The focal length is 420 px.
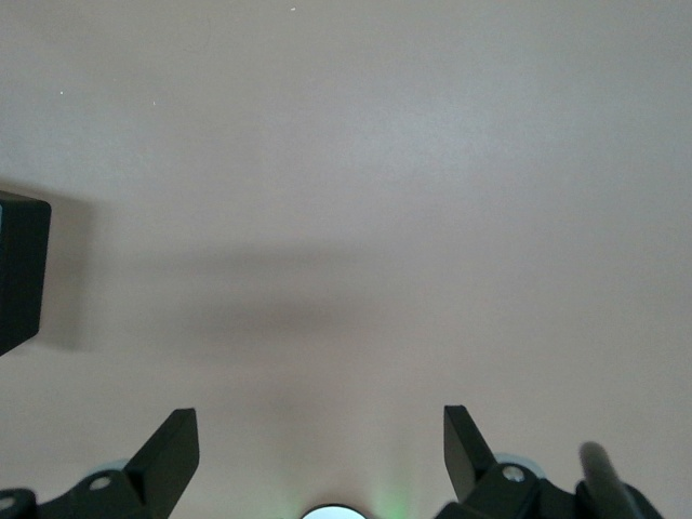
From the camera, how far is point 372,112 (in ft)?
1.974

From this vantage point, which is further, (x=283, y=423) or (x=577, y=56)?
(x=283, y=423)

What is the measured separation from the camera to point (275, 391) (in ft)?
2.250

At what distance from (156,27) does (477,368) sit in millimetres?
700

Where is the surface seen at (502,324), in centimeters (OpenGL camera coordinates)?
(23.9, -9.9, -64.9)

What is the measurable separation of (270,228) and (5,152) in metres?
0.421

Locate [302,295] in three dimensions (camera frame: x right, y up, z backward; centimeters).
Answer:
(-7.3, -5.4, -65.5)

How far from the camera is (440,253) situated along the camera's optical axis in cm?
63.4

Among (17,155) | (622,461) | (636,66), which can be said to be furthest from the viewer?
(622,461)

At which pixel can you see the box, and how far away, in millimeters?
(22,271), 600 millimeters

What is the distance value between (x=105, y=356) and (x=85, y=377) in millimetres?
55

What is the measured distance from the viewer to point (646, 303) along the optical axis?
63.4cm

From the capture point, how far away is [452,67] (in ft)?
1.923

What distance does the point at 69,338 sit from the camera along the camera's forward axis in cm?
68.5

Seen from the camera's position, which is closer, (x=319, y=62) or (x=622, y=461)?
(x=319, y=62)

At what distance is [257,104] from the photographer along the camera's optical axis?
60.7 centimetres

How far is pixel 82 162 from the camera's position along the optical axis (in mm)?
632

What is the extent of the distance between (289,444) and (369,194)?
17.20 inches
